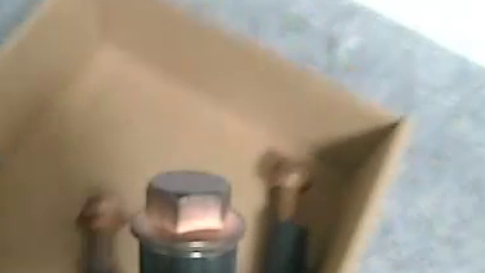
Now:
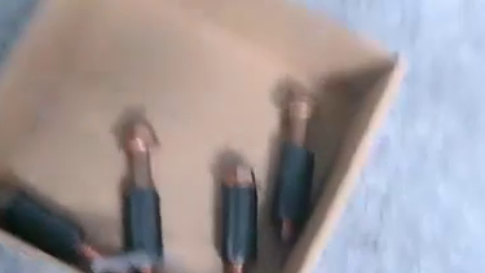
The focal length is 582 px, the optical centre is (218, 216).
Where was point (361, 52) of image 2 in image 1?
[360, 115]
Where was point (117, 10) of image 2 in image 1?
[79, 74]
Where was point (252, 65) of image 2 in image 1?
[233, 134]
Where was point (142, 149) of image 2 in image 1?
[105, 225]
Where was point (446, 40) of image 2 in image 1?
[444, 111]
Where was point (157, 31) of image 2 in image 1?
[124, 97]
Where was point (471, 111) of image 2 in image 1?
[480, 186]
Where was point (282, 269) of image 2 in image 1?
out of view
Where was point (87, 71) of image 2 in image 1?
[42, 139]
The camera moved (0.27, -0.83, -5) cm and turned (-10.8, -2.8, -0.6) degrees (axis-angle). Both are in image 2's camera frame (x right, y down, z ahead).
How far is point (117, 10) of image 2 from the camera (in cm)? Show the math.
Match in image 1: (79, 74)
Lens distortion: small
Corrected for the turn = (79, 74) rotated by (10.8, 2.8, 0.6) degrees = (103, -49)
Disparity in y = -49 - 10 = -59 px
Pixels from centre = -49 - 216 = -265 px
Depth = (focal length * move down - pixels from centre * move ahead) / disparity = (582 * (-0.83) - (-265) * (-5)) / (-59) = (-483.06 - 1325) / (-59) = -1808.06 / (-59) = 30.6 cm
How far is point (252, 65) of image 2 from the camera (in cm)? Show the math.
Match in image 1: (233, 134)
Lens distortion: small
Corrected for the turn = (233, 134) rotated by (10.8, 2.8, 0.6) degrees = (264, 18)
Disparity in y = 18 - 65 = -47 px
Pixels from centre = 18 - 216 = -198 px
Depth = (focal length * move down - pixels from centre * move ahead) / disparity = (582 * (-0.83) - (-198) * (-5)) / (-47) = (-483.06 - 990) / (-47) = -1473.06 / (-47) = 31.3 cm
